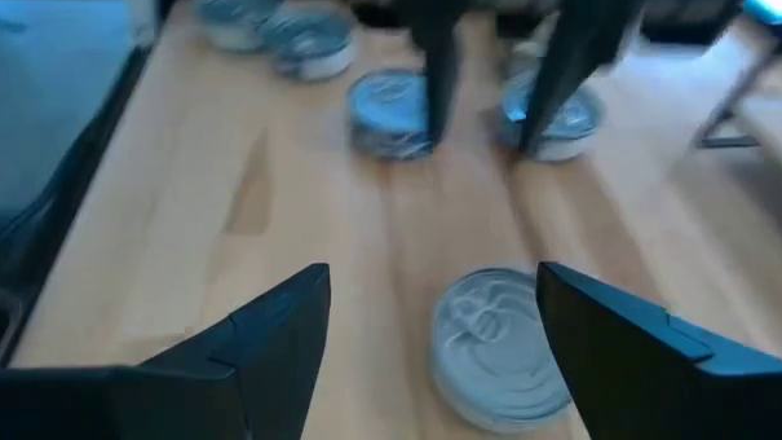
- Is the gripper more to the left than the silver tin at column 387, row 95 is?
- Nope
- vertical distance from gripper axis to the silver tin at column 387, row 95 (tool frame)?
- Up by 2.1 cm
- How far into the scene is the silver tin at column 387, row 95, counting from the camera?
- 34.8 cm
